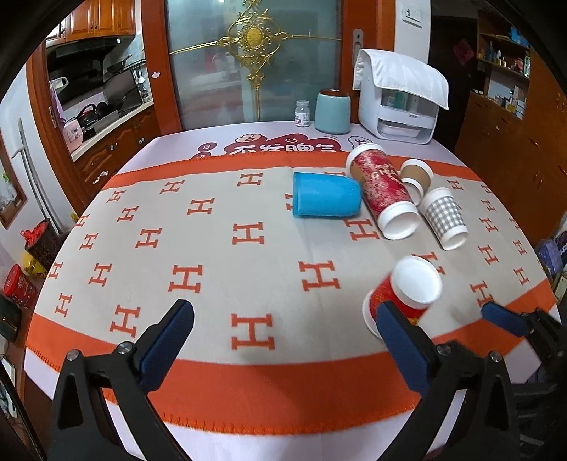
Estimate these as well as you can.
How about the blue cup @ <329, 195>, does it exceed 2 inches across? yep
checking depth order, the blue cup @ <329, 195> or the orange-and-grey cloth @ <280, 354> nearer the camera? the orange-and-grey cloth
